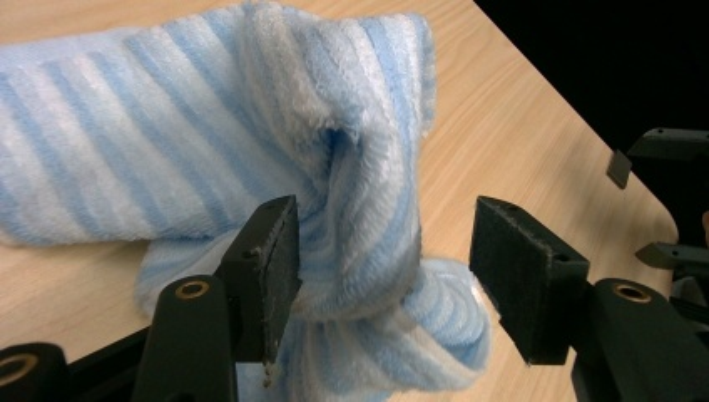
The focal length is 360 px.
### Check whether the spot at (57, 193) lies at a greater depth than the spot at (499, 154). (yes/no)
no

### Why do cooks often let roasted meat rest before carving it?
Resting helps the meat hold on to its juices when it is cut.

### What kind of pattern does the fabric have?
Blue and white stripes

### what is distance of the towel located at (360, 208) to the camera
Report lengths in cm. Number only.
9.6

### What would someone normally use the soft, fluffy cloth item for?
It is normally used for drying or wiping things.

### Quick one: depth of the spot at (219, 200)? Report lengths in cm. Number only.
13.7

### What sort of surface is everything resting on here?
A light wood-grain tabletop

